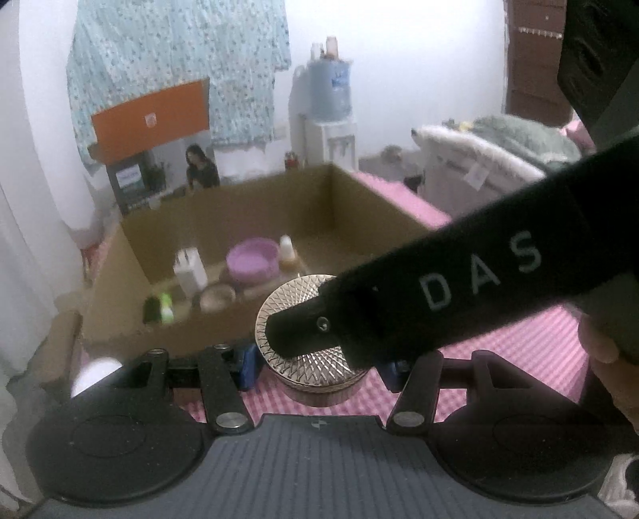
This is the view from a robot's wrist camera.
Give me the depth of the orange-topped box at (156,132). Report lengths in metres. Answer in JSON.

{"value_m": 0.881}

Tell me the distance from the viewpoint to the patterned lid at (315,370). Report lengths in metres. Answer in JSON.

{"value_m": 0.106}

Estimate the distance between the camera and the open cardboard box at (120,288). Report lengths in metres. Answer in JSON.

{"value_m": 0.275}

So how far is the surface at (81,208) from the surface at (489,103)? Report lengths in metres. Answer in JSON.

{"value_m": 3.300}

